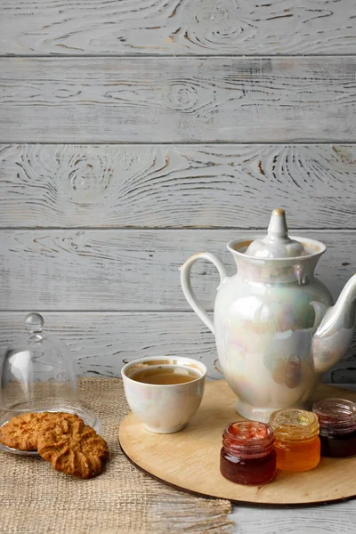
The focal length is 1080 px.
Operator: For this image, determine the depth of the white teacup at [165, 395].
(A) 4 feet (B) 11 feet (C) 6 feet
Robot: (A)
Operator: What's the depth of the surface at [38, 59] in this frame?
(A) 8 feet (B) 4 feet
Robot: (B)
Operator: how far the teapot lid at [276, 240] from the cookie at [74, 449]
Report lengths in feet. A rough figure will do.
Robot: 1 foot
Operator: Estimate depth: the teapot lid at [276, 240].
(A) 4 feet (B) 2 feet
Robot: (A)
